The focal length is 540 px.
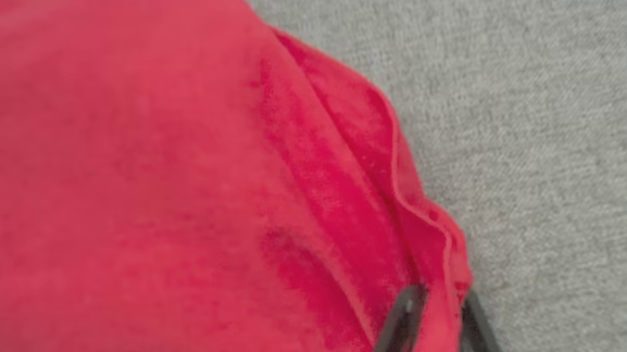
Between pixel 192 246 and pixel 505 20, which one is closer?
pixel 192 246

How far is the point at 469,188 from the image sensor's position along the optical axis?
4.11 inches

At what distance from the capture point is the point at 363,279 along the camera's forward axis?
9.3cm

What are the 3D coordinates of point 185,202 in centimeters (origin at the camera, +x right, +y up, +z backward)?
(-2.2, -0.5, -10.1)

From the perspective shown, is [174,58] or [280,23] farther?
[280,23]

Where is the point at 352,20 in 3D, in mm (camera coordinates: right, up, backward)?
(10, 38, -140)

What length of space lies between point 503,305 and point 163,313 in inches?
2.36

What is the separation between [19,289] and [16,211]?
0.014 metres

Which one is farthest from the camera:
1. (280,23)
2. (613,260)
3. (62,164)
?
(280,23)

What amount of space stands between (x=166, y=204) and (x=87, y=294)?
21 millimetres

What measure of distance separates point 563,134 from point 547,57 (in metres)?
0.022

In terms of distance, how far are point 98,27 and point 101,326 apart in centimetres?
5.8

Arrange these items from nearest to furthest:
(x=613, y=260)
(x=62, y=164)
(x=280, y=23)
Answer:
(x=613, y=260) → (x=62, y=164) → (x=280, y=23)

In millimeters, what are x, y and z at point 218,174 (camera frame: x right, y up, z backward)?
(-16, 0, -101)

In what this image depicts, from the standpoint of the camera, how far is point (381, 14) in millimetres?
139

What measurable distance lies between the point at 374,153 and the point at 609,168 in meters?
0.046

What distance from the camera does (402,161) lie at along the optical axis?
0.324 feet

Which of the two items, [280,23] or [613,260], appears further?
[280,23]

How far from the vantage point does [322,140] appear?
4.00 inches

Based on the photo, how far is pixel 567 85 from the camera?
11.2 centimetres

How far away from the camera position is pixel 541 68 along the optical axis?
11.6 cm

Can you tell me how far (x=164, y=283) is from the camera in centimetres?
9.9

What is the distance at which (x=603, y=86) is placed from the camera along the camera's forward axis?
109 millimetres
